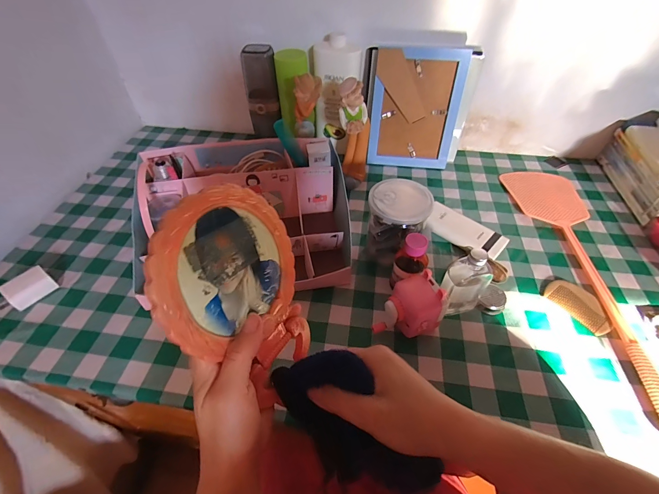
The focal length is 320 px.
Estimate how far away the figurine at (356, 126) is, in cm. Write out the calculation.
Edges: (350, 76), (357, 186)
True size ~ 19.9 cm
Size in pixels = sqrt((357 - 350)**2 + (186 - 76)**2) = 110 px
Depth = focal length * true size / size in pixels = 320 * 19.9 / 110 = 57.9 cm
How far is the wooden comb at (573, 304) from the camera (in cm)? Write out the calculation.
Edges: (548, 283), (610, 331)
True size ~ 11.3 cm
Size in pixels = sqrt((610 - 548)**2 + (331 - 283)**2) = 78 px
Depth = focal length * true size / size in pixels = 320 * 11.3 / 78 = 46.4 cm
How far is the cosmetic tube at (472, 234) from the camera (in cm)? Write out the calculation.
Edges: (430, 215), (501, 252)
True size ~ 13.7 cm
Size in pixels = sqrt((501 - 430)**2 + (252 - 215)**2) = 80 px
Depth = focal length * true size / size in pixels = 320 * 13.7 / 80 = 54.8 cm
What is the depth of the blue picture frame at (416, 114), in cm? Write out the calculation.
Edges: (425, 46), (426, 169)
True size ~ 24.2 cm
Size in pixels = sqrt((426 - 425)**2 + (169 - 46)**2) = 123 px
Depth = focal length * true size / size in pixels = 320 * 24.2 / 123 = 63.0 cm
